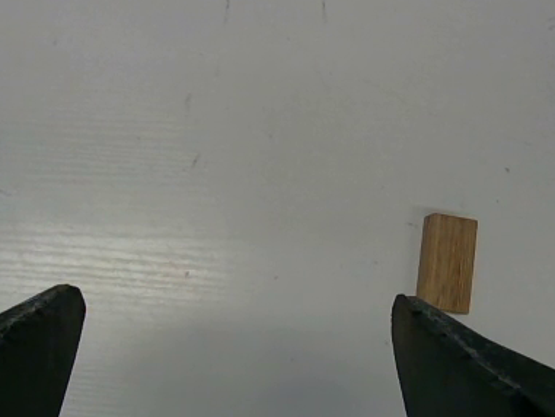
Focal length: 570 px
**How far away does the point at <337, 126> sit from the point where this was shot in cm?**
37.3 cm

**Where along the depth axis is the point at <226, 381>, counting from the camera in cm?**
33.4 cm

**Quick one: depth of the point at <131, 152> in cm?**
35.0 cm

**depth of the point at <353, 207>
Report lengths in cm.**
36.5 cm

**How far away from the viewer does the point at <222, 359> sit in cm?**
33.6 cm

